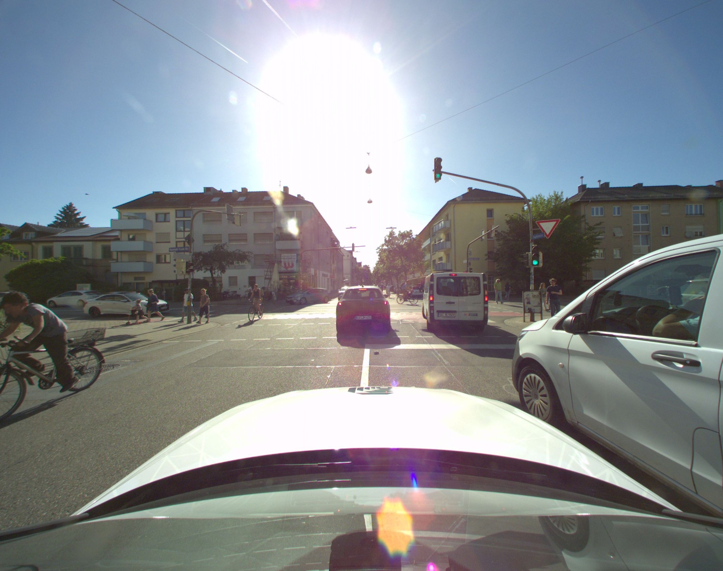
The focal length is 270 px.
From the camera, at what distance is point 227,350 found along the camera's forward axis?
6.72 metres

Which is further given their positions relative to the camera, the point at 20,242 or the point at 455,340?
the point at 20,242

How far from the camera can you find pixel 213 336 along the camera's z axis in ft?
29.1

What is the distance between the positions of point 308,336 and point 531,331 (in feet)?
21.2

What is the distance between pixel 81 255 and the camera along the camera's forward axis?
117 feet

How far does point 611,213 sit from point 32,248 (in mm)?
76534

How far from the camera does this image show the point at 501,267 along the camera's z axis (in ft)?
99.5

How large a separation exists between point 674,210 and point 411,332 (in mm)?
47400

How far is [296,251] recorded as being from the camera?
117ft

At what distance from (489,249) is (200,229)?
125 ft

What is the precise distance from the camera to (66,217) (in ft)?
237

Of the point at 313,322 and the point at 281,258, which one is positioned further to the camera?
the point at 281,258

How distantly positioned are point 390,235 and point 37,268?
43020 mm

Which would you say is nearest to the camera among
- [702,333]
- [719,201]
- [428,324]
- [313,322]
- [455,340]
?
[702,333]

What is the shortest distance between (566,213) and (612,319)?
4037 cm

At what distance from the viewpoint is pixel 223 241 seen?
35.8 metres

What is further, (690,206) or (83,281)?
(690,206)

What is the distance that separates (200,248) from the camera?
118ft

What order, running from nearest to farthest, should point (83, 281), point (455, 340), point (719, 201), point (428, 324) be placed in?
point (455, 340), point (428, 324), point (83, 281), point (719, 201)

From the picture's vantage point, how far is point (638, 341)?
1.87 m

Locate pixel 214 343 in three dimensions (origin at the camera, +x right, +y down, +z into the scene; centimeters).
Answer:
(-439, 169, 779)

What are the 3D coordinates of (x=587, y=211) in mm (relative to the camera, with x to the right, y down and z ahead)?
(28589, -9232, 34969)

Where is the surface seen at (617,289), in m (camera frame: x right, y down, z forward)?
(2.08, 0.05, 2.25)
